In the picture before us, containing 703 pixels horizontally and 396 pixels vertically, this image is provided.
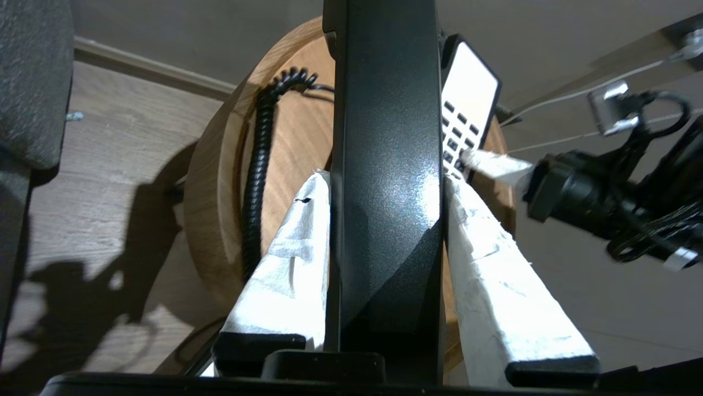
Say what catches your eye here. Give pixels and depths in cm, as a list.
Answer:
- phone handset [385,164]: 10.4 cm

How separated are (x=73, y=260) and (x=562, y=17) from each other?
3.024 ft

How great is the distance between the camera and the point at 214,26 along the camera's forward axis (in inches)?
22.59

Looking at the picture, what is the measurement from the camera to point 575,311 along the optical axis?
2.914 feet

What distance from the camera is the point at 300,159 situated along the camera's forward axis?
32.7 cm

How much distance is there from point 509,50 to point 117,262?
832 millimetres

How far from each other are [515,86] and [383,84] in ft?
2.469

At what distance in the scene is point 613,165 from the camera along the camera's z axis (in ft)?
1.031

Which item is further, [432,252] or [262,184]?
[262,184]

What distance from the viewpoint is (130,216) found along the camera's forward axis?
2.374 ft

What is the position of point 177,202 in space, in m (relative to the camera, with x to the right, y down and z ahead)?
(-0.378, -0.002, 0.769)

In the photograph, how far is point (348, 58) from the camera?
0.110 meters

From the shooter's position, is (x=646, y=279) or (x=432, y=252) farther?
(x=646, y=279)

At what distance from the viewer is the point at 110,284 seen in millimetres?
698

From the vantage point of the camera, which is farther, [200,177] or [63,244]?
[63,244]

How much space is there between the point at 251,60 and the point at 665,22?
669 mm

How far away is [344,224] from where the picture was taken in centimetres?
10.0

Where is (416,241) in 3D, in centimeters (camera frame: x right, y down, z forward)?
(1.7, 1.0, 10.0)
